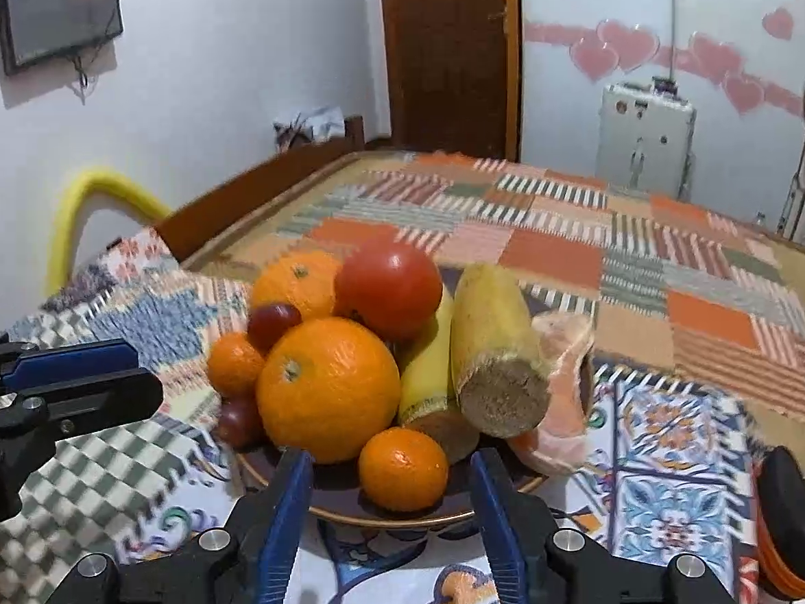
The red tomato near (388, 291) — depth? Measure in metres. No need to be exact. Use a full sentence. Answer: The red tomato near (388, 291) is at a depth of 0.18 metres.
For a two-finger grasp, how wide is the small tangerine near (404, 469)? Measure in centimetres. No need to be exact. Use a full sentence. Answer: The small tangerine near (404, 469) measures 3 centimetres across.
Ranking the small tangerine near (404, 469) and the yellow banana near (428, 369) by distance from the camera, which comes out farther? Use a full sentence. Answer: Of the small tangerine near (404, 469) and the yellow banana near (428, 369), the one farther from the camera is the yellow banana.
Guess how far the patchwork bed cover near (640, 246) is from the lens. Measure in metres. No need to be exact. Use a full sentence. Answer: From the lens, the patchwork bed cover near (640, 246) is about 0.74 metres away.
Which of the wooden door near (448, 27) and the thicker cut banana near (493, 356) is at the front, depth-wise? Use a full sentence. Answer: Between the wooden door near (448, 27) and the thicker cut banana near (493, 356), the one more in the foreground is the thicker cut banana.
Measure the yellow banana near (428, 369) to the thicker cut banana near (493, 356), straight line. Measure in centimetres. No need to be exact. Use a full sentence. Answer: The real-world distance between the yellow banana near (428, 369) and the thicker cut banana near (493, 356) is approximately 5 centimetres.
